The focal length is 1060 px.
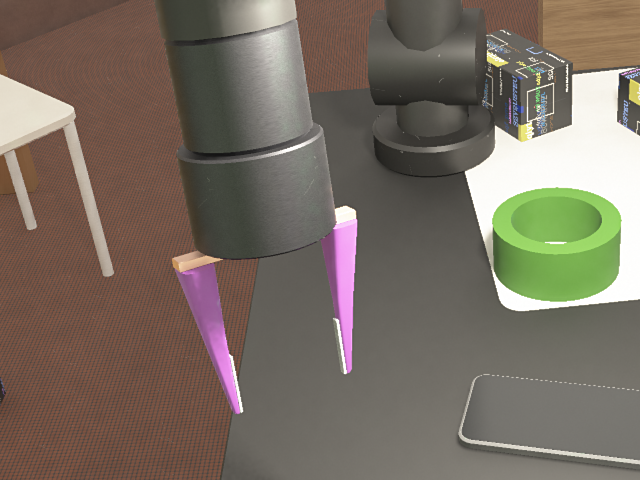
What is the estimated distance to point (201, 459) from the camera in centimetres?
210.0

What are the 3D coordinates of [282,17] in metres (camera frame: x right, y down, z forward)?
(-0.020, -0.117, 0.557)

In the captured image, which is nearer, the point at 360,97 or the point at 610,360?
the point at 610,360

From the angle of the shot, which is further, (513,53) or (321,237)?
(513,53)

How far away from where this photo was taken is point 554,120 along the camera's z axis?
3.718 feet

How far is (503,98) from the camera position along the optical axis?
1.131m

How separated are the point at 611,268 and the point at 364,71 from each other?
9.100 feet

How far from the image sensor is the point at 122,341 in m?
2.460

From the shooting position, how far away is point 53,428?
223.0 cm

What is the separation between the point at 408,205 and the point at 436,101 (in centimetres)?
11.0

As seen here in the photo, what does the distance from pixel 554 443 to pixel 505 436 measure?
34mm

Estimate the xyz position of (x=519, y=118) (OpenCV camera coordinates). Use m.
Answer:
(0.209, -0.127, 1.115)

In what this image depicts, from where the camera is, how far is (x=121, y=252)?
2.792 m

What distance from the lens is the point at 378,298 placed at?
0.921m

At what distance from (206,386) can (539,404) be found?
5.182 feet

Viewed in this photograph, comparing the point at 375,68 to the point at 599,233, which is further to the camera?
the point at 375,68

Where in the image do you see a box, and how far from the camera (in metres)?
[526,86], 1.096 metres

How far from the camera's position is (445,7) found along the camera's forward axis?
3.310ft
